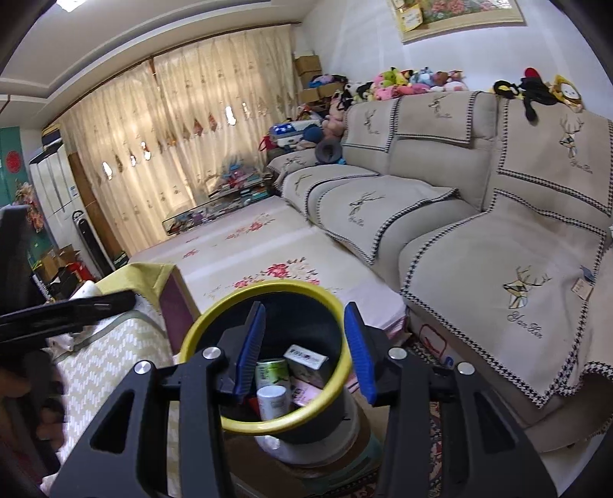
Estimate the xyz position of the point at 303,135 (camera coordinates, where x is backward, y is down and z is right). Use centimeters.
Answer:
(-203.5, -109.7, -0.5)

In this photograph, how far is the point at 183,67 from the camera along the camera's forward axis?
5.935 ft

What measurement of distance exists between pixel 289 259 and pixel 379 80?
5.131 feet

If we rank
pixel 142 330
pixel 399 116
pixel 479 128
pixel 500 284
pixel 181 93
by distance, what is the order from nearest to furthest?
1. pixel 142 330
2. pixel 500 284
3. pixel 479 128
4. pixel 399 116
5. pixel 181 93

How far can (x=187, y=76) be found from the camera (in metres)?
1.890

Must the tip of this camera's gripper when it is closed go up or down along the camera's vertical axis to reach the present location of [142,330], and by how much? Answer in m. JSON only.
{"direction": "down", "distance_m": 0.080}

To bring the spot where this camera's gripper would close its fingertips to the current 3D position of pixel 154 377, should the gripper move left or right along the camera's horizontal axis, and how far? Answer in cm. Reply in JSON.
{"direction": "left", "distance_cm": 5.0}

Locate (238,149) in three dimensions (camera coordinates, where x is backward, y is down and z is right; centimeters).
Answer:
(-255.0, -121.8, -78.3)

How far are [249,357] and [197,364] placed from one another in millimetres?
19

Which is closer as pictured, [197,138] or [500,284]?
[500,284]

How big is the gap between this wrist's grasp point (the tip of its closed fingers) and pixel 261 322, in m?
0.037

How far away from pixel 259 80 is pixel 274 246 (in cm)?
210.8

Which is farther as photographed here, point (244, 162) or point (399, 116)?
point (244, 162)

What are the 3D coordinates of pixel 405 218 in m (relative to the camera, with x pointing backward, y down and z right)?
(-0.835, -0.127, 0.388)

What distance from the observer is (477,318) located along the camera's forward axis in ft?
1.527

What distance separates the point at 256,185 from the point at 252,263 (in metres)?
1.368

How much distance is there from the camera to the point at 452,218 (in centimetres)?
82.3

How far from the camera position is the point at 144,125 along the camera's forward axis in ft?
6.484

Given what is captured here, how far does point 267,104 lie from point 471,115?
230.0cm

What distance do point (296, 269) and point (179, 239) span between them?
155.3 centimetres

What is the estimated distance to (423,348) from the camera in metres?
0.805

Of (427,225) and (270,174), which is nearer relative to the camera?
(427,225)

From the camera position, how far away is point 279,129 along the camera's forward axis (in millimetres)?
2017

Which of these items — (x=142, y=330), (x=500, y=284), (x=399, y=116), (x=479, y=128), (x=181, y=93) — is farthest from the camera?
(x=181, y=93)

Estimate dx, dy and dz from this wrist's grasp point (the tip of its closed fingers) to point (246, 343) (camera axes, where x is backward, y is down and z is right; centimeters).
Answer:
(4.8, -0.2, -2.3)

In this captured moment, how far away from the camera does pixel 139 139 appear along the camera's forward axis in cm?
201.9

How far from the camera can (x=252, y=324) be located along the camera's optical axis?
0.305ft
